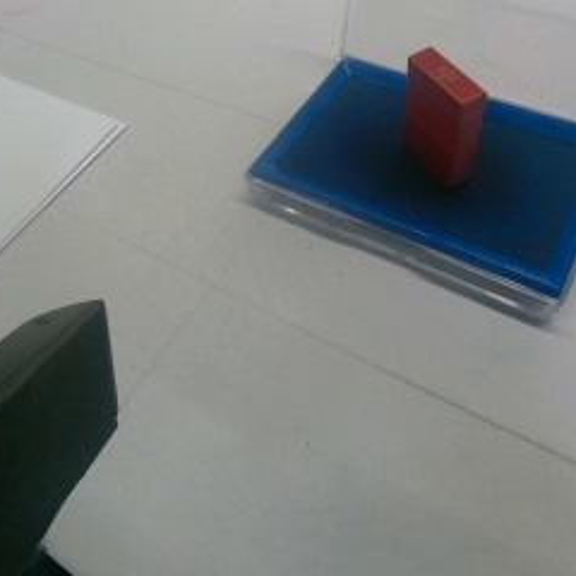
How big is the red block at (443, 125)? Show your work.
Actual size ≈ 4.4 cm
Edges: (440, 180), (448, 63)
Apparent size = √((448 − 440)² + (180 − 63)²) = 117 px
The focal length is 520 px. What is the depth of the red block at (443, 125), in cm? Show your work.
Distance = focal length × actual size / apparent size = 520 × 4.4 / 117 = 19.6 cm
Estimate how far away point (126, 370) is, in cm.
19.9
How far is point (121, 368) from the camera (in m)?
0.20
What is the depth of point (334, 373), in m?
0.19
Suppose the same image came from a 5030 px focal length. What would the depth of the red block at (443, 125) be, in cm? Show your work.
Distance = focal length × actual size / apparent size = 5030 × 4.4 / 117 = 189.2 cm
